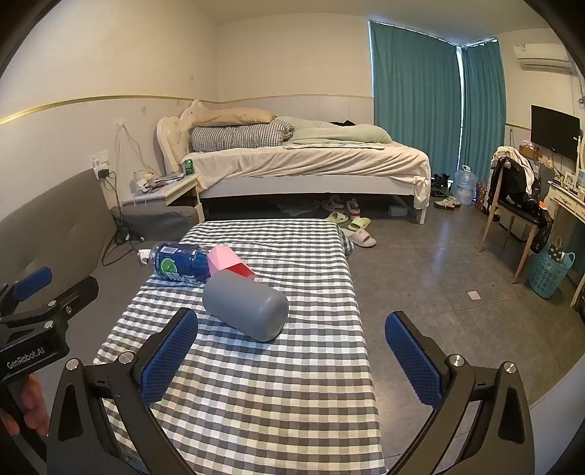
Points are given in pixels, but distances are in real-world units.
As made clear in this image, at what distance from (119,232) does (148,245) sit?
0.832 feet

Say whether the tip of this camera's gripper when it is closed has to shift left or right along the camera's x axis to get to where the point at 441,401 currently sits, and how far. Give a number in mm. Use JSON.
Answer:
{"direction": "right", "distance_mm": 46}

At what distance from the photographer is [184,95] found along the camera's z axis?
1.72m

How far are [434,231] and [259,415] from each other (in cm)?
185.6

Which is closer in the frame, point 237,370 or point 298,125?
point 237,370

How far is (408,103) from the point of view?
2.45m

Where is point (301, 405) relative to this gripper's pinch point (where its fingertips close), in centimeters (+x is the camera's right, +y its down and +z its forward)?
(0.9, 13.6, 7.0)

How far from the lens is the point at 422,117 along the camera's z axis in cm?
251.8

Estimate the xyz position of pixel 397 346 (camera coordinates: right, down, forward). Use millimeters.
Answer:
(50, 49, 92)

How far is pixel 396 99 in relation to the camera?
2.45m

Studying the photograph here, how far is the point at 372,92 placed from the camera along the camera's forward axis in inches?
96.37

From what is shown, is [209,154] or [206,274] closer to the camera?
[206,274]

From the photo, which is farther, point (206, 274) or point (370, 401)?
point (206, 274)

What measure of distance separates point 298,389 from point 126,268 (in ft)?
2.99

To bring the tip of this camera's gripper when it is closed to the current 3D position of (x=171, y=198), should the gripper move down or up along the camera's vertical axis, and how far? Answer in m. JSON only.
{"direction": "up", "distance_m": 0.317}

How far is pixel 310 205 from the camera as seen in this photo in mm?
1984

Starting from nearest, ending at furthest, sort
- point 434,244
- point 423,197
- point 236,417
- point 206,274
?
1. point 236,417
2. point 206,274
3. point 434,244
4. point 423,197

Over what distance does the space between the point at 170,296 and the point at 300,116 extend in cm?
297.3

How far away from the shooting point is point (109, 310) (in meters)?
0.56

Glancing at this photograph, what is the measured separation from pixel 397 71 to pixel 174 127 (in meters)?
2.97

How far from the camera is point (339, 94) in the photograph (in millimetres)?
2501

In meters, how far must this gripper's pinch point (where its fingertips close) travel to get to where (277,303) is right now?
0.14

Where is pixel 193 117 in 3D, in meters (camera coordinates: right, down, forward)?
(-0.945, -1.233, 1.772)

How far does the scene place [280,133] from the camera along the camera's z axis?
5.405 feet

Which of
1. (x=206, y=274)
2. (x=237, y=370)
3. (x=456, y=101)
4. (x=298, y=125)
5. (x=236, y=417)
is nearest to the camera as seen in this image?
(x=236, y=417)

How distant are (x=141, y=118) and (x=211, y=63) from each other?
5.651 feet

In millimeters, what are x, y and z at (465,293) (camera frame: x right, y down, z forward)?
(963, 269, 960)
